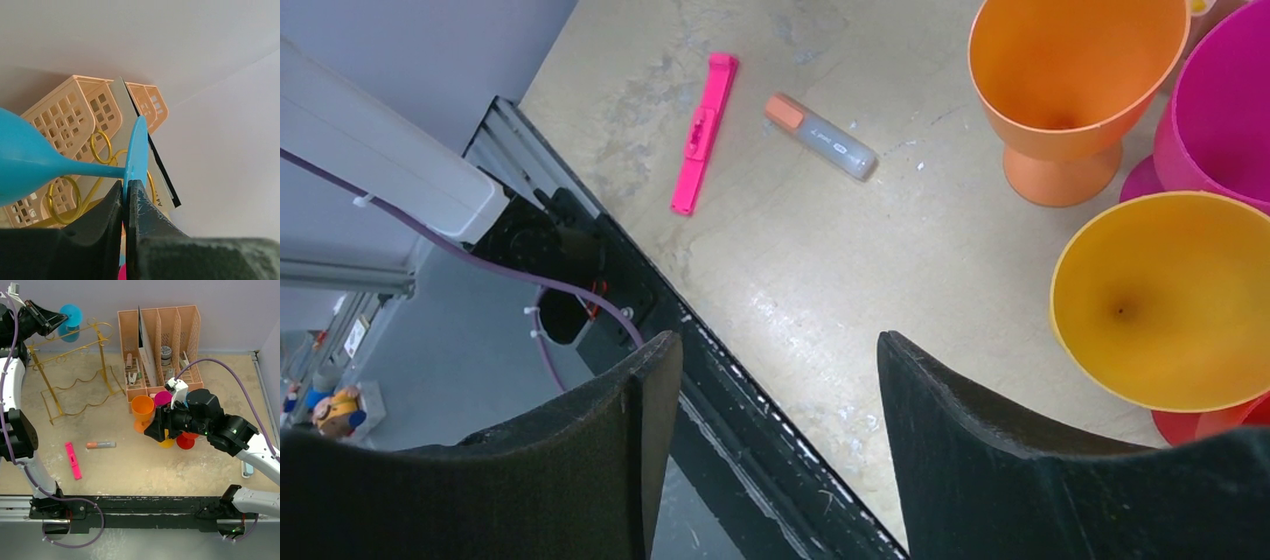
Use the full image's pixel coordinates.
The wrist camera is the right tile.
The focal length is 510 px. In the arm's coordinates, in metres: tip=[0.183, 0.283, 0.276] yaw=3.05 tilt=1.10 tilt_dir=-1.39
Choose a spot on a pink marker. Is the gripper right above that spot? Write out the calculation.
Pink marker: at (704, 130)
Going straight down, the gripper lands at: (947, 350)
Error right in the image ≈ -0.215 m
Error up in the image ≈ 0.213 m
Image right, in the arm's axes = (cos(yaw), sin(yaw)) = (cos(3.05), sin(3.05)) = (-0.996, 0.091)
Image up, in the arm's axes = (-sin(yaw), cos(yaw)) = (-0.091, -0.996)
Move = error right × image right + error up × image up = -0.215 × (-0.996, 0.091) + 0.213 × (-0.091, -0.996) = (0.195, -0.232) m
Target = tip + move = (0.183, 0.283) + (0.195, -0.232) = (0.378, 0.051) m
Length of the move = √(0.195² + (-0.232)²) = 0.303 m
Lined up (within 0.02 m)? 0.303 ≥ 0.02, so no
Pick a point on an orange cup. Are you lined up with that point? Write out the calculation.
Orange cup: at (1073, 81)
Going straight down, the gripper lands at: (947, 350)
Error right in the image ≈ 0.091 m
Error up in the image ≈ 0.148 m
Image right, in the arm's axes = (cos(yaw), sin(yaw)) = (cos(3.05), sin(3.05)) = (-0.996, 0.091)
Image up, in the arm's axes = (-sin(yaw), cos(yaw)) = (-0.091, -0.996)
Move = error right × image right + error up × image up = 0.091 × (-0.996, 0.091) + 0.148 × (-0.091, -0.996) = (-0.104, -0.139) m
Target = tip + move = (0.183, 0.283) + (-0.104, -0.139) = (0.079, 0.144) m
Length of the move = √((-0.104)² + (-0.139)²) = 0.174 m
Lined up (within 0.02 m)? 0.174 ≥ 0.02, so no
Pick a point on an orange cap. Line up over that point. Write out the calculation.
Orange cap: at (785, 112)
Going straight down, the gripper lands at: (947, 350)
Error right in the image ≈ -0.124 m
Error up in the image ≈ 0.207 m
Image right, in the arm's axes = (cos(yaw), sin(yaw)) = (cos(3.05), sin(3.05)) = (-0.996, 0.091)
Image up, in the arm's axes = (-sin(yaw), cos(yaw)) = (-0.091, -0.996)
Move = error right × image right + error up × image up = -0.124 × (-0.996, 0.091) + 0.207 × (-0.091, -0.996) = (0.105, -0.217) m
Target = tip + move = (0.183, 0.283) + (0.105, -0.217) = (0.288, 0.066) m
Length of the move = √(0.105² + (-0.217)²) = 0.241 m
Lined up already (within 0.02 m)? 0.241 ≥ 0.02, so no
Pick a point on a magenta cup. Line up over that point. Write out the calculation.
Magenta cup: at (1226, 117)
Going straight down, the gripper lands at: (947, 350)
Error right in the image ≈ 0.153 m
Error up in the image ≈ 0.109 m
Image right, in the arm's axes = (cos(yaw), sin(yaw)) = (cos(3.05), sin(3.05)) = (-0.996, 0.091)
Image up, in the arm's axes = (-sin(yaw), cos(yaw)) = (-0.091, -0.996)
Move = error right × image right + error up × image up = 0.153 × (-0.996, 0.091) + 0.109 × (-0.091, -0.996) = (-0.162, -0.095) m
Target = tip + move = (0.183, 0.283) + (-0.162, -0.095) = (0.021, 0.188) m
Length of the move = √((-0.162)² + (-0.095)²) = 0.188 m
Lined up already (within 0.02 m)? 0.188 ≥ 0.02, so no
